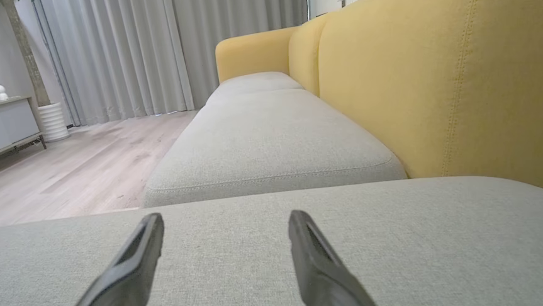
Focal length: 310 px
The depth of the spot at (112, 11) is 3.41 m.
Taking the spot at (369, 0) as the reference, the spot at (187, 23) is farther away by 2.53 m.
In the real scene, the spot at (474, 203) and the spot at (369, 0) are separated by 0.78 m, point to point.
In this photo, of the spot at (163, 67) and the spot at (474, 203), the one closer to the camera is the spot at (474, 203).
The z-distance from the camera to the spot at (263, 8) is 3.56 m.
Judging by eye, the spot at (209, 70) is 3.68 m from the camera.
Measured point to point, the spot at (112, 11) and the spot at (187, 23) are 0.84 m apart.
